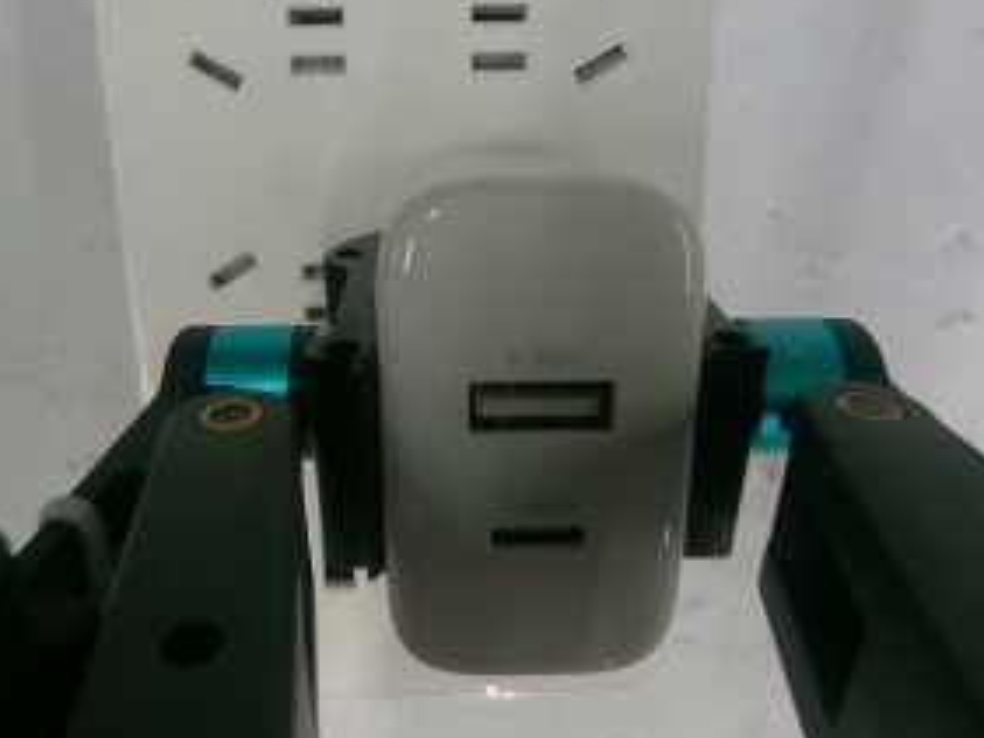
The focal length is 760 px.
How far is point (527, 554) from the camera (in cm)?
6.8
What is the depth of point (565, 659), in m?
0.071
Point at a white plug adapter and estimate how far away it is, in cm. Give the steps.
Location: (541, 271)
Edges: (383, 424), (691, 424)
Apparent span = 691 − 383 = 308 px
Physical span ≈ 2.7 cm
Distance = focal length × physical span / apparent span = 760 × 2.7 / 308 = 6.7 cm
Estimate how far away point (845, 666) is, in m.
0.061
